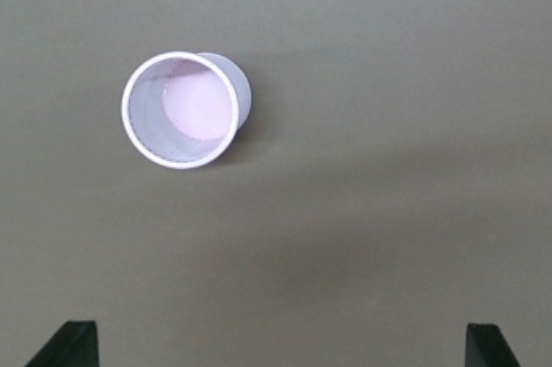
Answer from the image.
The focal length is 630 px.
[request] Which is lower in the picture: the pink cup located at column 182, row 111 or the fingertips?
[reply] In the picture, the fingertips appear lower than the pink cup located at column 182, row 111.
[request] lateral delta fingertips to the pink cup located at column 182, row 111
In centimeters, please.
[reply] My estimate is 12.0cm to the left.
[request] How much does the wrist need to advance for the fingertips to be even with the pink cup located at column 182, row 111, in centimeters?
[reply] Roughly 41.2cm ahead of the tips.
